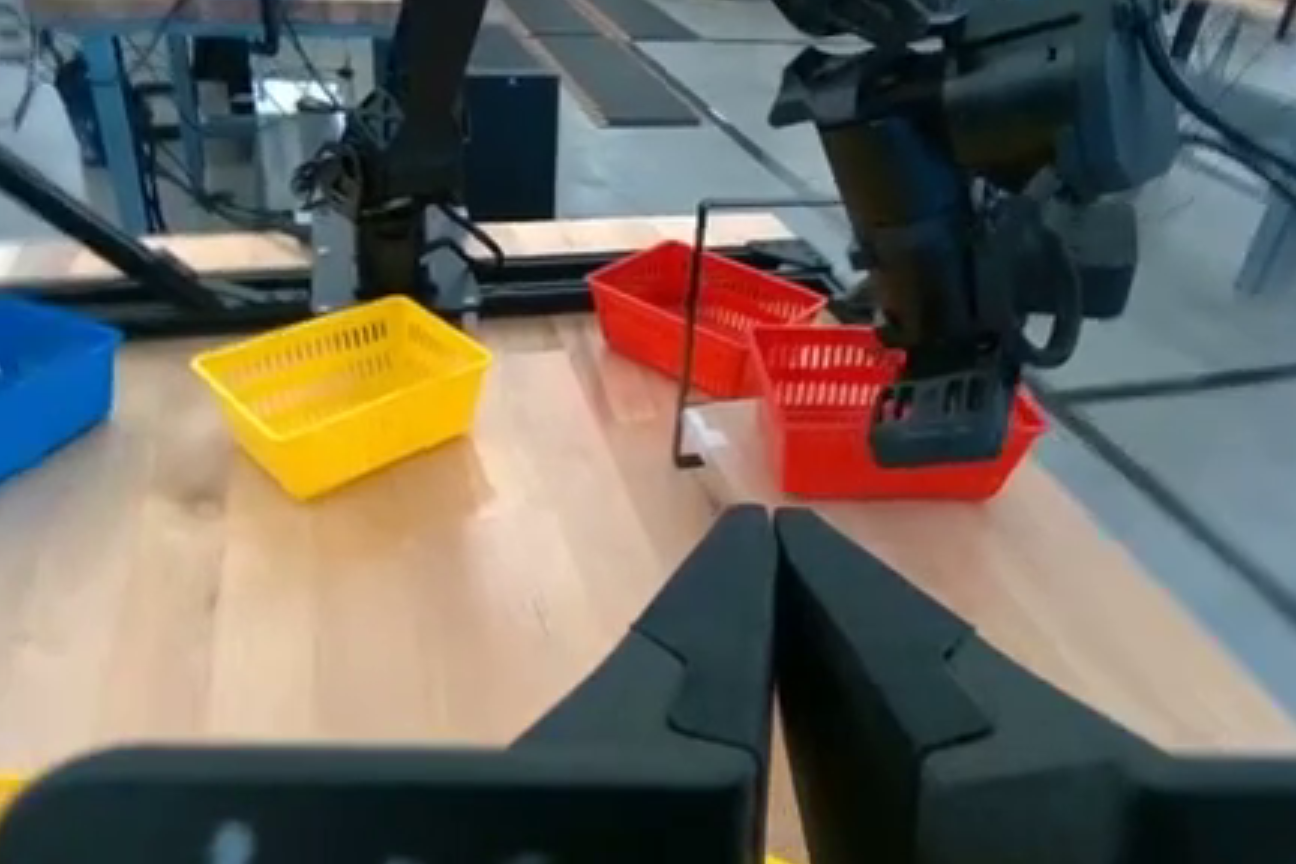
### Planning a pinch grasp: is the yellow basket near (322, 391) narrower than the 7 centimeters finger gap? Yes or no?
No.

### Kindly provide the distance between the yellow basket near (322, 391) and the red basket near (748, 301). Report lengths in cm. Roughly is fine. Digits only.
33

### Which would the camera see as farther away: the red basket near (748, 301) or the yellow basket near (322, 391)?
red basket

